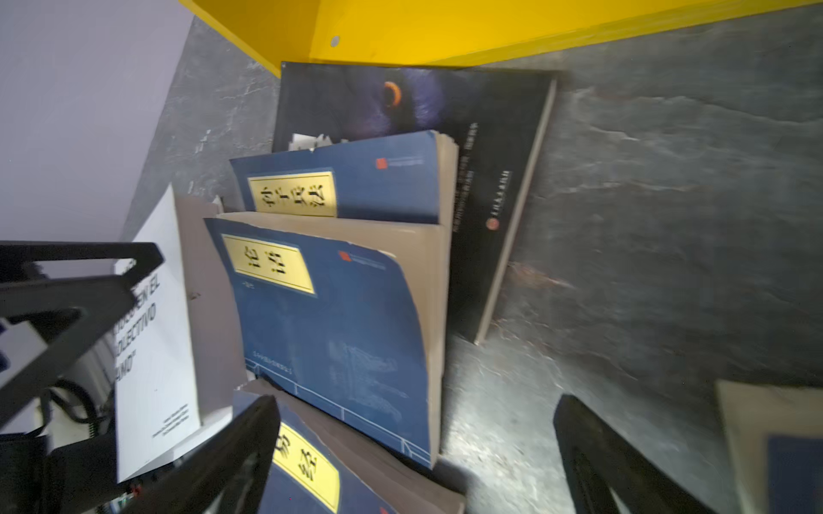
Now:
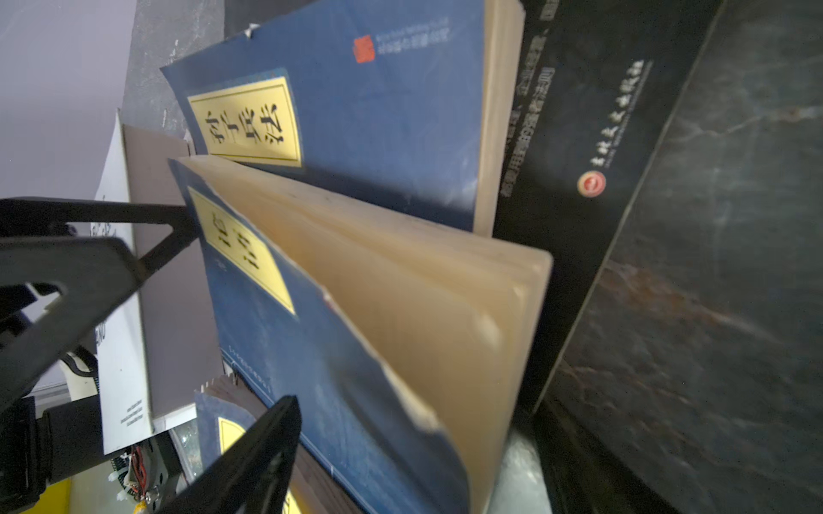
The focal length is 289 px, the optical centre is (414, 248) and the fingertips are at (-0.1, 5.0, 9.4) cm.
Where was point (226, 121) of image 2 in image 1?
[279, 193]
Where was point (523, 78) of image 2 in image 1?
[459, 175]
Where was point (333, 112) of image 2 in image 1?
[361, 191]
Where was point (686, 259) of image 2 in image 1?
[538, 256]
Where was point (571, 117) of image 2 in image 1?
[481, 194]
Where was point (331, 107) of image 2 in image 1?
[360, 189]
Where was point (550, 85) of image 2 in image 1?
[472, 179]
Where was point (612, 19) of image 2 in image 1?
[495, 152]
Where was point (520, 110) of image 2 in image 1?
[459, 190]
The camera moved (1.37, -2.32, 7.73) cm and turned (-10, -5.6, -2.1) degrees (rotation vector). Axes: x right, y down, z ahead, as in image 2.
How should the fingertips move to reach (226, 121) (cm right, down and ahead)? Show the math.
Same point in image 1: (279, 193)
Lens distortion: small
Corrected for the turn = (279, 193) rotated by (10, 5.6, 2.1) degrees = (309, 137)
Shift in x = 309 - 226 = 83 px
Pixels from centre = 309 - 414 = -105 px
Depth = (focal length * move right - pixels from centre * move ahead) / shift = (289 * 1.37 - (-105) * 7.73) / 83 = (395.93 - (-811.65)) / 83 = 1207.58 / 83 = 14.5 cm
Right of the camera: about -9.5 cm
Down from the camera: about -6.0 cm
Offset = (right, down, depth) - fingertips = (-9.5, -6.0, 14.5) - (-0.1, 5.0, 9.4) = (-9.4, -11.0, 5.1) cm
If I closed now, would that point be between the fingertips? no
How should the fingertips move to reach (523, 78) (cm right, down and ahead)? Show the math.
Same point in image 1: (459, 175)
Lens distortion: small
Corrected for the turn = (459, 175) rotated by (10, 5.6, 2.1) degrees = (496, 118)
Shift in y = 118 - 78 = 40 px
Pixels from centre = 118 - 248 = -130 px
Depth = (focal length * move down - pixels from centre * move ahead) / shift = (289 * (-2.32) - (-130) * 7.73) / 40 = (-670.48 - (-1004.9)) / 40 = 334.42 / 40 = 8.4 cm
Right of the camera: about 3.2 cm
Down from the camera: about -4.7 cm
Offset = (right, down, depth) - fingertips = (3.2, -4.7, 8.4) - (-0.1, 5.0, 9.4) = (3.3, -9.7, -1.0) cm
If I closed now, would that point be between the fingertips? no
